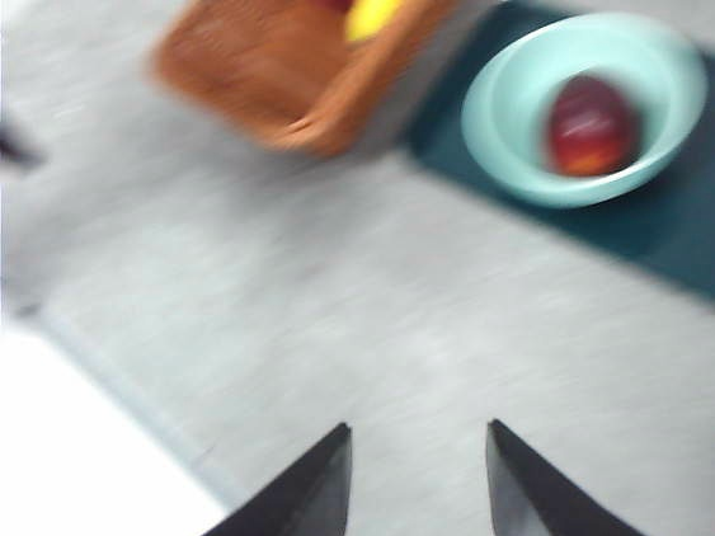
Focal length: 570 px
1. Would lining up on the bowl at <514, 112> mean heading right? Format: JSON
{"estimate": true}
2. What is the depth value of the bowl? Measure in mm. Format: JSON
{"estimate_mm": 371}
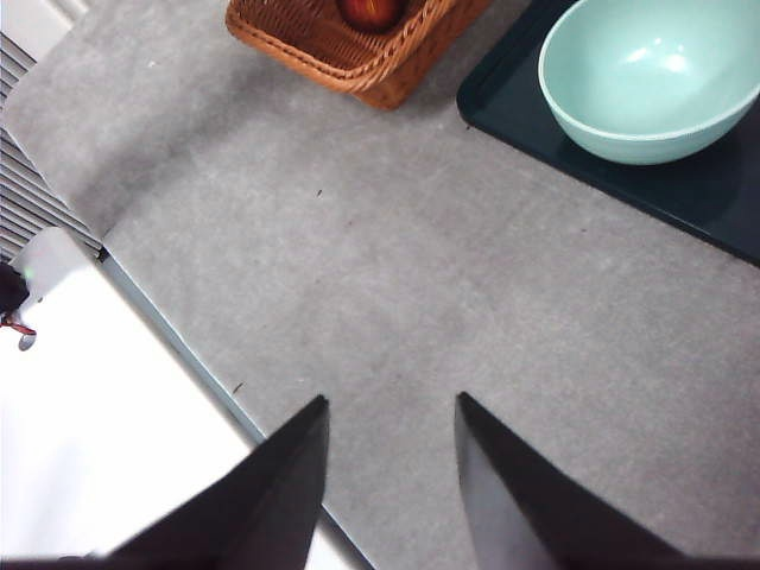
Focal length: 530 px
3. Would lining up on the white ledge at <107, 453> mean heading right? Format: JSON
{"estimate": false}
4. What is the depth value of the white ledge at <107, 453>? Measure in mm. Format: JSON
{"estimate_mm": 388}
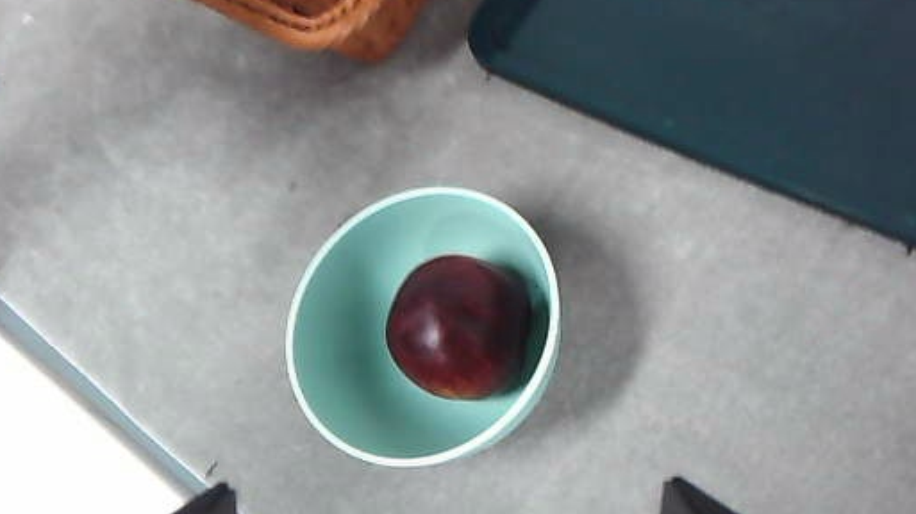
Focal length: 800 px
5. Would lining up on the bowl at <336, 359> mean heading right? Format: JSON
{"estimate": false}
6. What is the depth value of the bowl at <336, 359>? Measure in mm. Format: JSON
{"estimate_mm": 354}
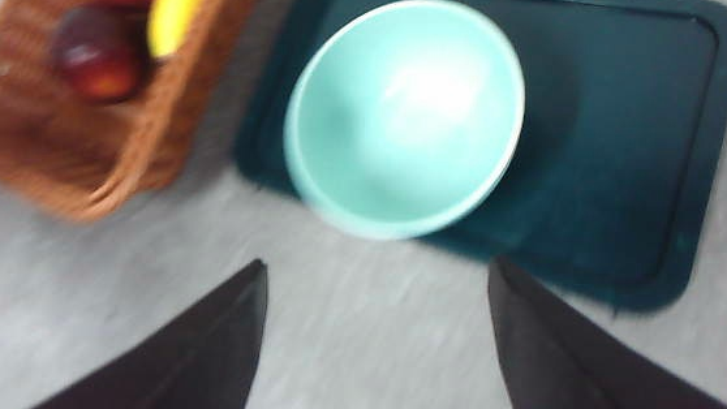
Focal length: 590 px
7. Would lining up on the teal bowl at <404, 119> mean heading right? Format: JSON
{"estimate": true}
8. What is the depth value of the wicker basket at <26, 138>? Measure in mm. Format: JSON
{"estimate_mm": 432}
